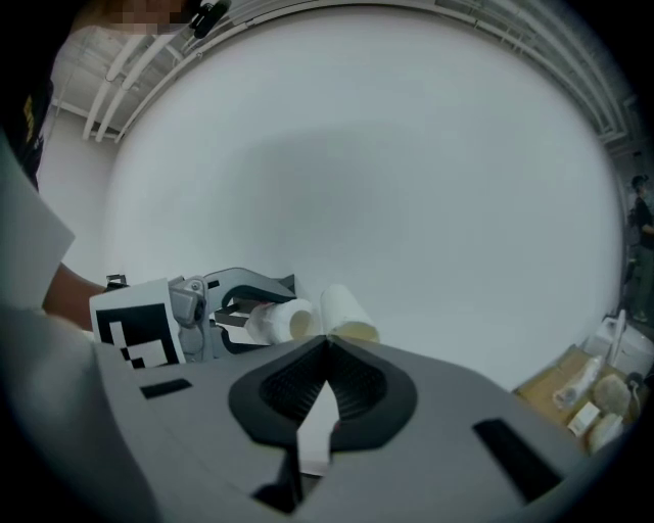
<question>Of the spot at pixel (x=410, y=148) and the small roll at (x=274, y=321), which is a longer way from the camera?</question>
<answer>spot at pixel (x=410, y=148)</answer>
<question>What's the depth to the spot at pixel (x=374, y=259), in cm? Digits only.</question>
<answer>29.2</answer>
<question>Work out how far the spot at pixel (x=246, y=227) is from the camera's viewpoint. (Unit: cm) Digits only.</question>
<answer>33.0</answer>
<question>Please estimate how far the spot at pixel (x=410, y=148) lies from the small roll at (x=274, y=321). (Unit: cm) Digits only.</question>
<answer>40.4</answer>
